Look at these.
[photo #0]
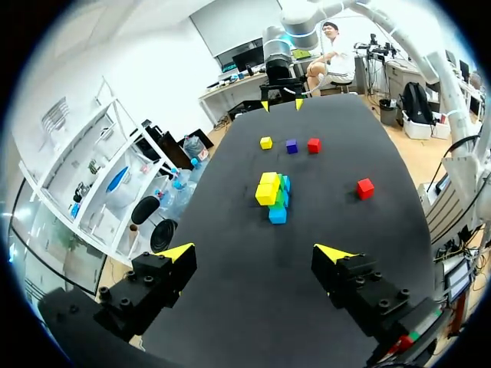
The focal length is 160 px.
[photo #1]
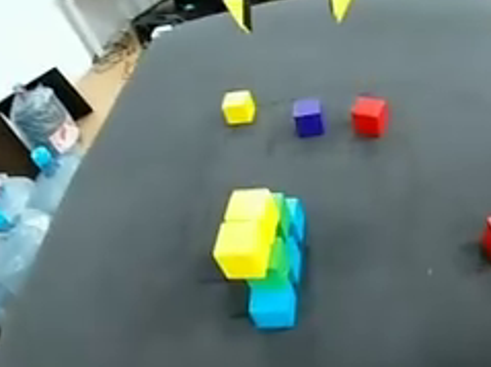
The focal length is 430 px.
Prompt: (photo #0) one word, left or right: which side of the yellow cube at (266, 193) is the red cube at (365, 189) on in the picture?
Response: right

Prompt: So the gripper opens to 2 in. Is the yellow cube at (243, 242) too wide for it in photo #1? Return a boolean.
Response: false

